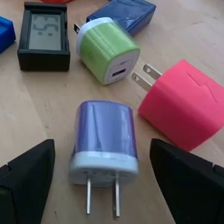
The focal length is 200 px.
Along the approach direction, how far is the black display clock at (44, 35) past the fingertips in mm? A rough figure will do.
approximately 61 millimeters
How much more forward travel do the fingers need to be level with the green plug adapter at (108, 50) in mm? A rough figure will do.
approximately 33 millimeters
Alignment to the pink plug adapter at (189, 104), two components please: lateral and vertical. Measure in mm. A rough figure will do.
right: 43 millimeters, up: 24 millimeters
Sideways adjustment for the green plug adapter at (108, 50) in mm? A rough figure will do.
right: 5 millimeters
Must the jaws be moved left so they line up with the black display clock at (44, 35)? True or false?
true
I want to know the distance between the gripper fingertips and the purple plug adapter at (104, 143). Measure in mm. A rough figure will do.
approximately 23 millimeters
